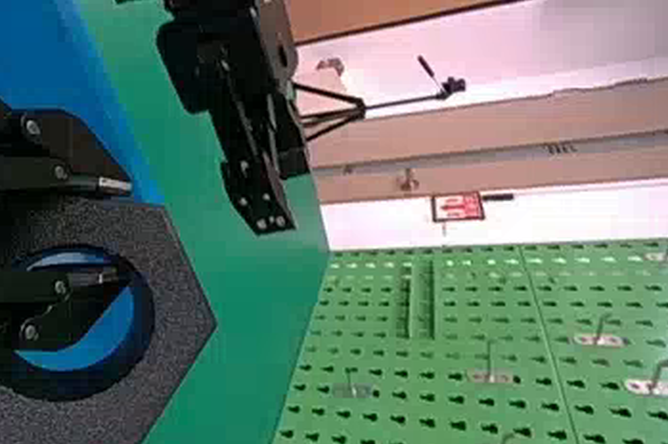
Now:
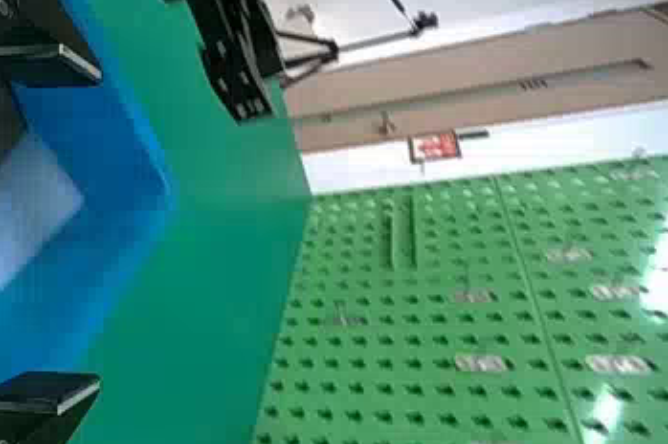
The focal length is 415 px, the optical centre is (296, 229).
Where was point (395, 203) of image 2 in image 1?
[414, 266]
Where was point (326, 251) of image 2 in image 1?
[340, 312]
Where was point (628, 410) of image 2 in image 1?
out of view
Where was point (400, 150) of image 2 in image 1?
[423, 208]
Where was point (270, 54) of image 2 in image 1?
[295, 152]
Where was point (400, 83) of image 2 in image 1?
[425, 139]
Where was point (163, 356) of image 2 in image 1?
[161, 434]
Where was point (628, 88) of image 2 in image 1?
[661, 160]
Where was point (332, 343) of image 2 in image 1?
[341, 417]
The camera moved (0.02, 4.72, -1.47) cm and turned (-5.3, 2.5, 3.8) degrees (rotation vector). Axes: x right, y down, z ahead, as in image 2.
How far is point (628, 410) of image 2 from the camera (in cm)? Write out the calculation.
Match in image 1: out of view, so can't triangulate
Depth by eye ≈ 58.9 cm
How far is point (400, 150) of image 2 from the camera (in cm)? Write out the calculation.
Match in image 1: (423, 208)
Lens distortion: small
Corrected for the turn = (423, 208) rotated by (5.3, -2.5, -3.8) degrees = (402, 162)
Disparity in y = 162 - 150 = 12 px
Pixels from centre = 162 - 229 = -67 px
Depth = (focal length · move down - pixels from centre · move ahead) / disparity = (415 · 4.72 - (-67) · (-1.47)) / 12 = (1958.8 - 98.49) / 12 = 1860.31 / 12 = 155.0 cm
